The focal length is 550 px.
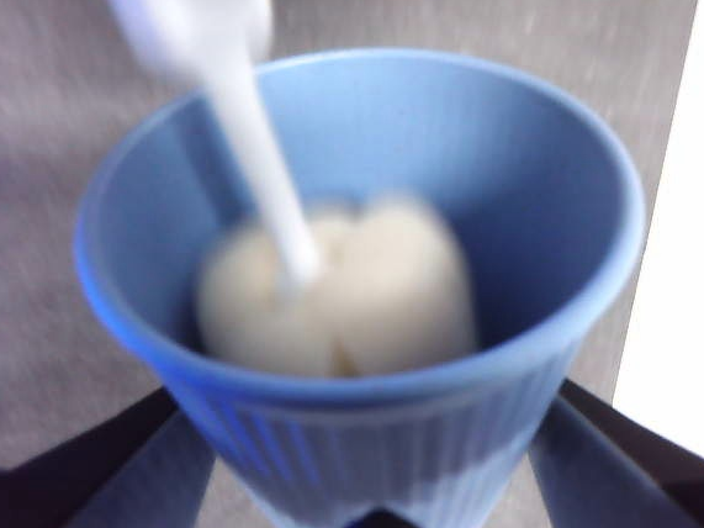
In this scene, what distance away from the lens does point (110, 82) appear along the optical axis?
17.2 cm

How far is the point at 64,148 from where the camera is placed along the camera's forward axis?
0.168 m

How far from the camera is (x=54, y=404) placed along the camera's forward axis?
0.186 m

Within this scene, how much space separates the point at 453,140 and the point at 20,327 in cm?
14.1

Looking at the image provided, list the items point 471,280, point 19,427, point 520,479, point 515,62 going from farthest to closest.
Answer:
1. point 520,479
2. point 515,62
3. point 19,427
4. point 471,280

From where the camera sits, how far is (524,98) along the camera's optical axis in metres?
0.099

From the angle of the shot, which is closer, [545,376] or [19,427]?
[545,376]

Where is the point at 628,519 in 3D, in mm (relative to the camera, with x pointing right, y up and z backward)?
(41, -38, -82)

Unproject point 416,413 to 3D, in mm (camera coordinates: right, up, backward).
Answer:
(7, -16, -59)

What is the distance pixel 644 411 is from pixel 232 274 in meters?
0.748

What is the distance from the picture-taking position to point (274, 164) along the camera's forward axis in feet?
0.366

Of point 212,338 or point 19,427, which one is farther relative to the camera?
point 19,427

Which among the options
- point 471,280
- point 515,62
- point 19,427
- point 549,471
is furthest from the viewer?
point 515,62

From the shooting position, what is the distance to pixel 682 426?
0.684 metres

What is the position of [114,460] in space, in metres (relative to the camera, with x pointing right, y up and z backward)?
(-0.035, -0.029, -0.084)

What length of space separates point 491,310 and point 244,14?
79mm

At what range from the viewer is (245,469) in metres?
0.083

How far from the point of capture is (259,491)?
88 millimetres

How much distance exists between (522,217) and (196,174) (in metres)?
0.063

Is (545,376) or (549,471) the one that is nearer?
(545,376)

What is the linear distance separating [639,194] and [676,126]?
0.652 meters

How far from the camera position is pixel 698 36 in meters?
0.586

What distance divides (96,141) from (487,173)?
123 mm
